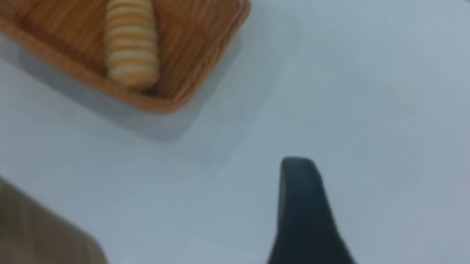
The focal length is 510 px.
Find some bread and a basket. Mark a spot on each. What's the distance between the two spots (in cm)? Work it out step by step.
Bread: pixel (132, 38), depth ~ 60.7 cm
Basket: pixel (144, 101), depth ~ 54.2 cm
Difference in the image plane ~ 7.4 cm
Depth difference = 60.7 - 54.2 = 6.5 cm
Total distance = sqrt(difference in the image plane**2 + depth difference**2) = sqrt(7.4**2 + 6.5**2) = 9.8 cm
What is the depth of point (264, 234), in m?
0.569
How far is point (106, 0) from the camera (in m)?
0.677
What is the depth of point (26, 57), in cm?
64.0
